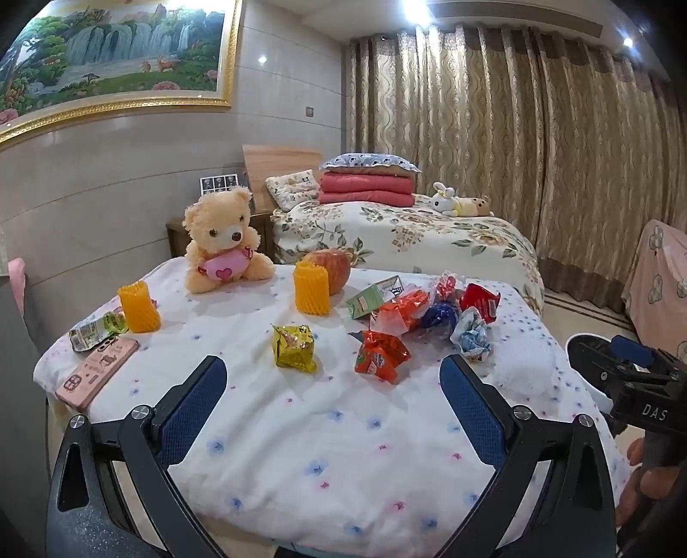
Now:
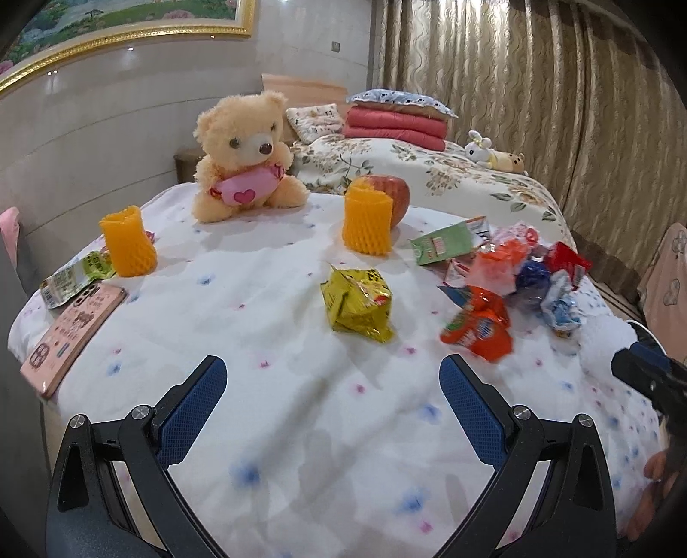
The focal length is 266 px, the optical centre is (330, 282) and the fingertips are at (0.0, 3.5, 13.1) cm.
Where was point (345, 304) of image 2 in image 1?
[279, 348]
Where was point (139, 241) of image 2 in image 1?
[147, 307]
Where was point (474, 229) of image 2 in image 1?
[387, 287]
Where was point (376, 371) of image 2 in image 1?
[303, 390]
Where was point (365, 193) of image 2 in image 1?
[306, 270]
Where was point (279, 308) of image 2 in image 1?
[245, 354]
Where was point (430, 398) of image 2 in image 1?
[337, 406]
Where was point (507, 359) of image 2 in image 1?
[406, 381]
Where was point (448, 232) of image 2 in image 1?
[367, 292]
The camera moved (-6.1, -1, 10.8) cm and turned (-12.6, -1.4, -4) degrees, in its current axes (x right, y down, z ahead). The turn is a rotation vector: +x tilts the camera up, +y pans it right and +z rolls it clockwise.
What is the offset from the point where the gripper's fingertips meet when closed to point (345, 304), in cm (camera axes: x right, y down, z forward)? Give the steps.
Same point in image 1: (279, 348)
Lens distortion: small
Corrected for the turn = (279, 348) rotated by (12.6, 1.4, 4) degrees = (285, 285)
Shift in x = 285 - 345 = -60 px
Pixels from centre = 285 - 330 = -45 px
Depth = (focal length * move right - pixels from centre * move ahead) / shift = (266 * (-6.1) - (-45) * 10.8) / (-60) = (-1622.6 - (-486)) / (-60) = -1136.6 / (-60) = 18.9 cm
Right of the camera = (x - centre x) * depth / focal length = (345 - 330) * 18.9 / 266 = 1.1 cm
Down from the camera = (y - centre y) * depth / focal length = (304 - 282) * 18.9 / 266 = 1.6 cm
Offset = (right, down, depth) - fingertips = (1.1, 1.6, 18.9) - (0.0, 3.5, 13.1) = (1.1, -1.9, 5.8) cm
Between the fingers? no
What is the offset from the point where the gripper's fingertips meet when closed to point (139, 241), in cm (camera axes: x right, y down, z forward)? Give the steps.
Same point in image 1: (147, 307)
Lens distortion: too large to triangulate
Depth by eye ~ 24.5 cm
Right of the camera ~ -22.0 cm
Down from the camera ~ -4.7 cm
Offset = (right, down, depth) - fingertips = (-22.0, -4.7, 24.5) - (0.0, 3.5, 13.1) = (-22.0, -8.2, 11.4) cm
Between the fingers? no
